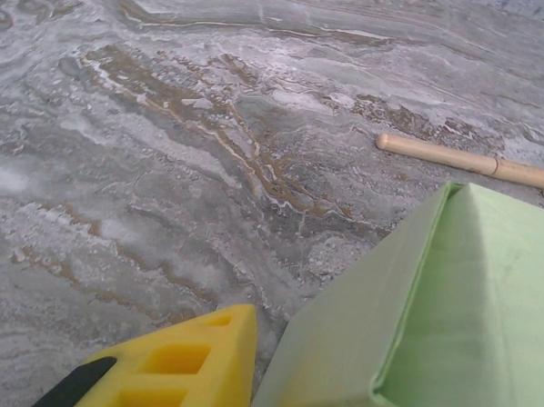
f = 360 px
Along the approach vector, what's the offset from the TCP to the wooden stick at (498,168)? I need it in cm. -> 14.3
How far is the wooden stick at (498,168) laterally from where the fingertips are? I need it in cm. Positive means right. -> 12.7
